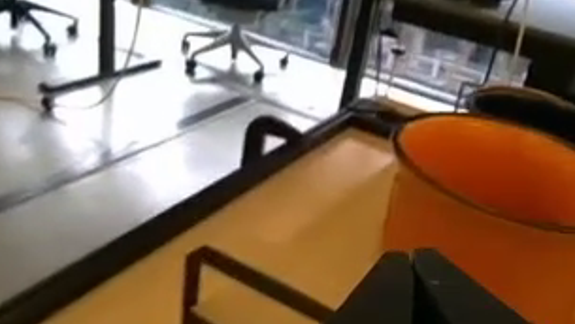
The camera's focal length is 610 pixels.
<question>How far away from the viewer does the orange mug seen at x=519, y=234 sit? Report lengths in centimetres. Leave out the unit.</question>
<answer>22.6</answer>
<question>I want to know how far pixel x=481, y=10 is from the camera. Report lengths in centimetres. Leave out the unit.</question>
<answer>116.9</answer>
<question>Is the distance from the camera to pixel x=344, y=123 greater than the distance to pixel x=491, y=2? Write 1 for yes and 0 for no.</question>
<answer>0</answer>
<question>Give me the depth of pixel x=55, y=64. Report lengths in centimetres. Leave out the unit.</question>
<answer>321.3</answer>
